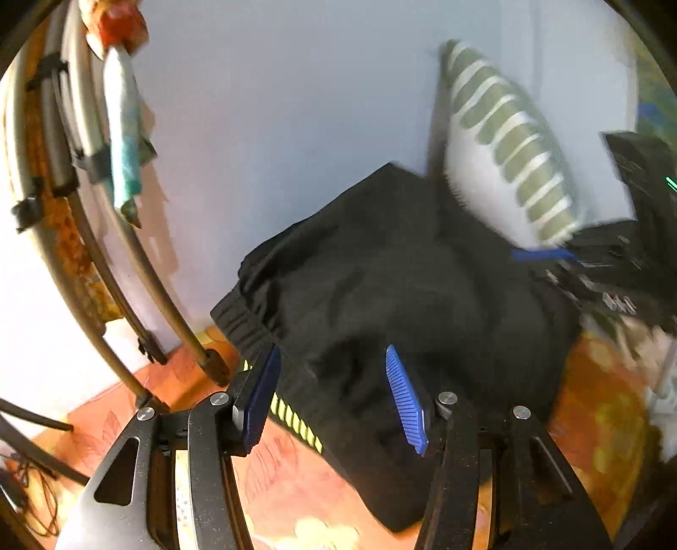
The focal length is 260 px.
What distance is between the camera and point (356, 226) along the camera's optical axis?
19.4cm

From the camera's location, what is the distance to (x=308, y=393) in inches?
5.56

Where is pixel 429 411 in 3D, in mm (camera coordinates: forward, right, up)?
(70, 29, -40)

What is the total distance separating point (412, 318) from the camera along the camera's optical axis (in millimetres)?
152

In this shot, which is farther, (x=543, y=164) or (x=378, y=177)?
(x=543, y=164)

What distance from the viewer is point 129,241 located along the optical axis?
0.138 m

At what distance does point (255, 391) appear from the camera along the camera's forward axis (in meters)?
0.080

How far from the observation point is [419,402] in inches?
2.93

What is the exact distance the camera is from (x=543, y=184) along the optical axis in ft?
0.950

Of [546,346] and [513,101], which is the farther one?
[513,101]

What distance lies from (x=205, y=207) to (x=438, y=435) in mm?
263

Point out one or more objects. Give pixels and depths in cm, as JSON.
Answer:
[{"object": "pale blue wall", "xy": [276, 106], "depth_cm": 22.2}, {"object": "orange flowered bedspread", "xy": [288, 473], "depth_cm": 18.1}, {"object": "metal clothes rack", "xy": [132, 243], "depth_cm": 14.2}, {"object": "elastic waistband", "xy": [249, 326], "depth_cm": 17.7}]

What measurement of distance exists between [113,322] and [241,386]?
0.247m

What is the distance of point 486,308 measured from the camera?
0.489ft

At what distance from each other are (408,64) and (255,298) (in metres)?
0.395

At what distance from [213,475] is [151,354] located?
285 mm

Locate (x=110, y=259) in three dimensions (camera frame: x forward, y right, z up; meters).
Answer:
(0.178, -0.212, 0.021)

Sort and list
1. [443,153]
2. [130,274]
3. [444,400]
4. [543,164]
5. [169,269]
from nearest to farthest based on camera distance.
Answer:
[444,400], [130,274], [169,269], [543,164], [443,153]
